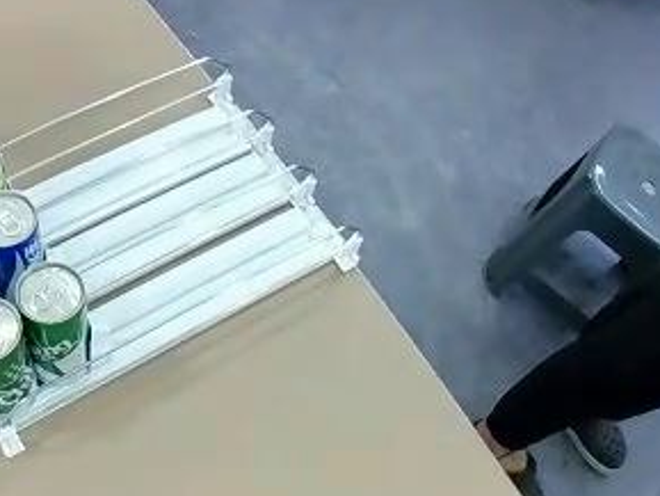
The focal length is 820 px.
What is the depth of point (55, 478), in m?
0.68
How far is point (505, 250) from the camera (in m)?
1.76
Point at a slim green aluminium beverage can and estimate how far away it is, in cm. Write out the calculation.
Pixel: (46, 293)
Edges: (26, 328), (86, 310)
Size in the image = √((86 - 26)² + (328 - 310)²) = 63 px
Actual size ≈ 4.6 cm
Distance from the camera = focal length × actual size / size in the image = 820 × 4.6 / 63 = 59.9 cm
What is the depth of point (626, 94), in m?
2.15
